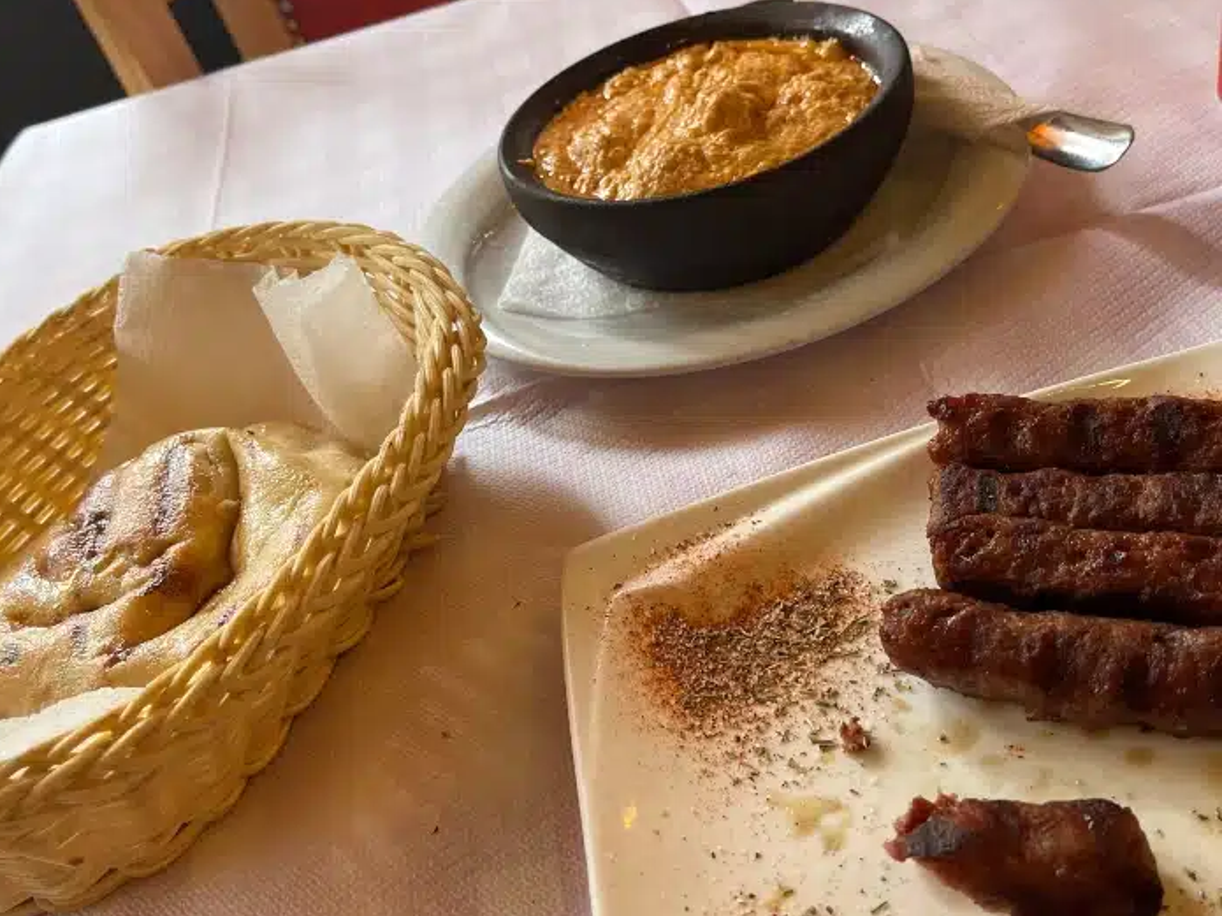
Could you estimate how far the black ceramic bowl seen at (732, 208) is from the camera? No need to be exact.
619mm
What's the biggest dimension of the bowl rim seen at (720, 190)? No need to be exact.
165mm
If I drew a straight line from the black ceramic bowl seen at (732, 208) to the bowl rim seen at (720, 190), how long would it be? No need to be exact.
11mm
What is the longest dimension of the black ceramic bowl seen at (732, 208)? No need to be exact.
150mm
